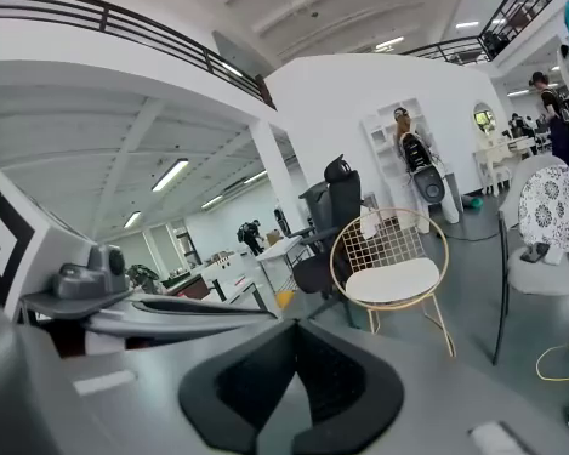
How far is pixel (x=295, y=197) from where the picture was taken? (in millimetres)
2626 millimetres
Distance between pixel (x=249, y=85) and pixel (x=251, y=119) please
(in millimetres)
1304 millimetres
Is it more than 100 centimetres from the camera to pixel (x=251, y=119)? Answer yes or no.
Yes
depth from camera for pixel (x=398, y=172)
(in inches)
98.1 inches
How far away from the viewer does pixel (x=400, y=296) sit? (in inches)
22.0 inches
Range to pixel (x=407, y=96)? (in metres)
2.155 metres
